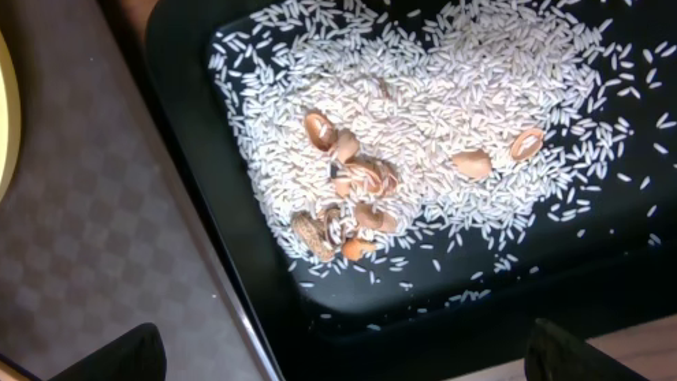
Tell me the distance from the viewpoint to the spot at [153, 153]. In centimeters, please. 21.5 centimeters
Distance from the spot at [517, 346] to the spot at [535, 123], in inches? 3.9 inches
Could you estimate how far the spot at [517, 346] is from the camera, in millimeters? 194 millimeters
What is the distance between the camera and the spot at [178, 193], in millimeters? 218 millimeters
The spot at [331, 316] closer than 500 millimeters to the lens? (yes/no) yes
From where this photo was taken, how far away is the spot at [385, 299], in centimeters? 22.6 centimeters
